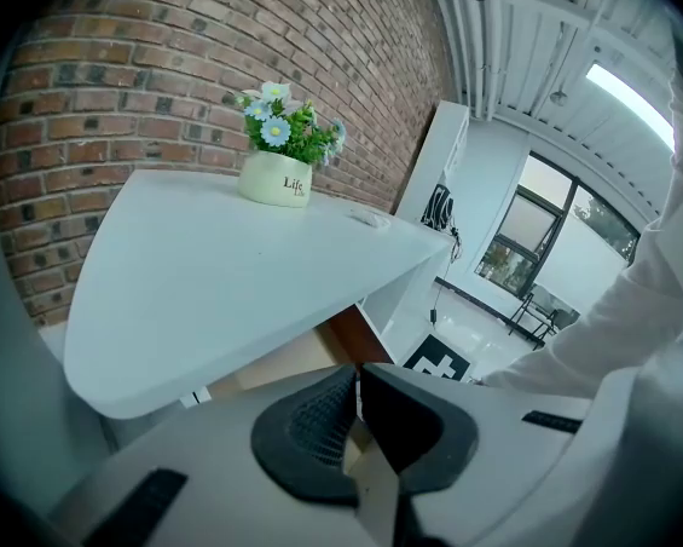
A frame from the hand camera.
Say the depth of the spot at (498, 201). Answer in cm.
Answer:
192.0 centimeters
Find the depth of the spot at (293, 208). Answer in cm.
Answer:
29.5 centimeters
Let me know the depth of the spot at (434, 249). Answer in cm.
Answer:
47.6 centimeters
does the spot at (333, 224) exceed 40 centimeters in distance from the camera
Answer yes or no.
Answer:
no
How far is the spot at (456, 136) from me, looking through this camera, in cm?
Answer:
115.3 centimeters
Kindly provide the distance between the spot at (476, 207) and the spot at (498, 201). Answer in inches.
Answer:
12.8 inches
